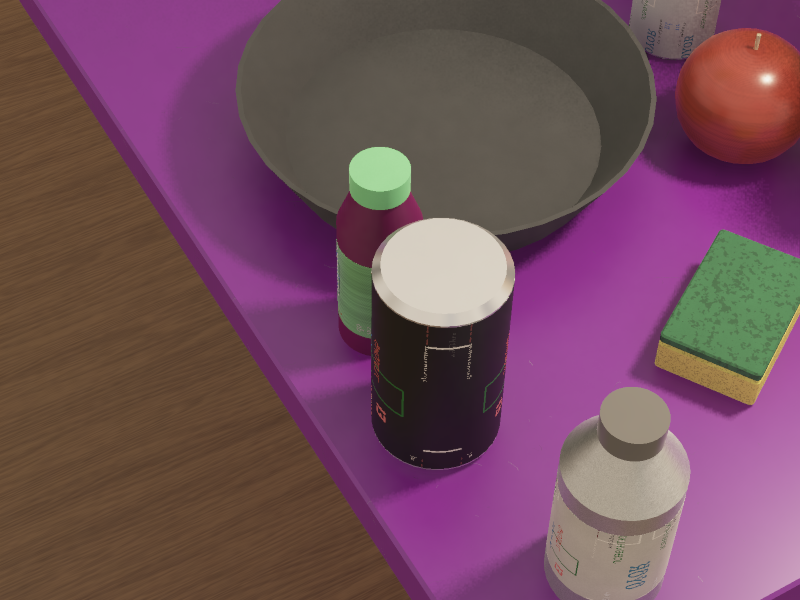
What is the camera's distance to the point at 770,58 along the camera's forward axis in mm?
933

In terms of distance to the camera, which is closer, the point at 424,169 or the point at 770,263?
the point at 770,263

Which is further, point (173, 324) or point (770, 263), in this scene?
point (173, 324)

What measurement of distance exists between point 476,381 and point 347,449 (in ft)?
0.312

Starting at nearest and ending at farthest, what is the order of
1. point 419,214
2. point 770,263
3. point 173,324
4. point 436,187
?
point 419,214
point 770,263
point 436,187
point 173,324

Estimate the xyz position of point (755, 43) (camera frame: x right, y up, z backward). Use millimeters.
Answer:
(198, 143, -933)

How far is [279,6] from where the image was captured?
0.996m

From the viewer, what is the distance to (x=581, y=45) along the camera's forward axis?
1.013 m

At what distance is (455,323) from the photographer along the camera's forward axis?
2.452 ft

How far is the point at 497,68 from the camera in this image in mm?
1025

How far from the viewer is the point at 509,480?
83.6cm

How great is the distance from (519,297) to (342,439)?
0.134 meters

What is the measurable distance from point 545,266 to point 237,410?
87.2 centimetres

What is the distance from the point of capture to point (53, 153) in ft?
6.525

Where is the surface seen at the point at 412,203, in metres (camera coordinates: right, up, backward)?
(0.006, 0.047, -0.822)

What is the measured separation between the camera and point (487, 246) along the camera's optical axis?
0.773 m

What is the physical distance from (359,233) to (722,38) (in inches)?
10.51
